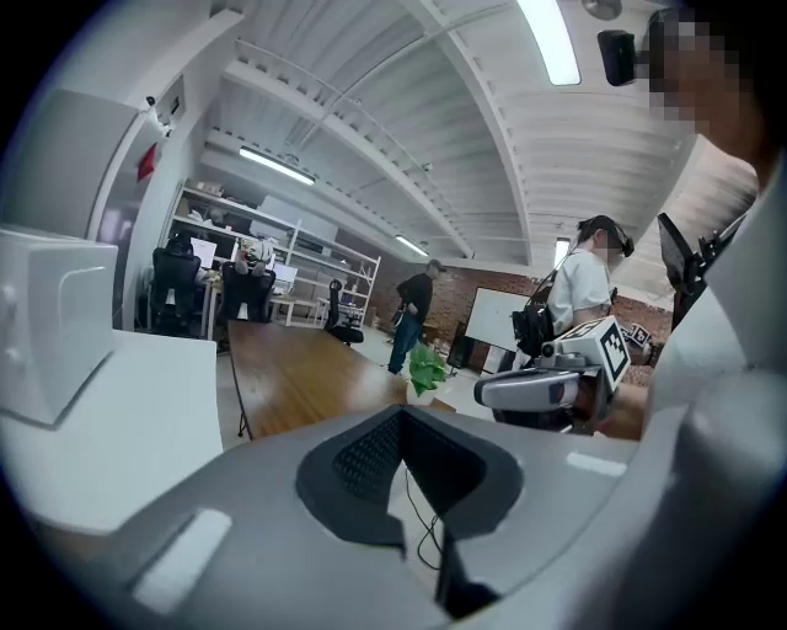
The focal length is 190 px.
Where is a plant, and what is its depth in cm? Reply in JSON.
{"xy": [427, 368], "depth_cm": 52.1}
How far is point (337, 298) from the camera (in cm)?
251.3
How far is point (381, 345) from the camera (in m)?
4.28
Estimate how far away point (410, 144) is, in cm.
175.7
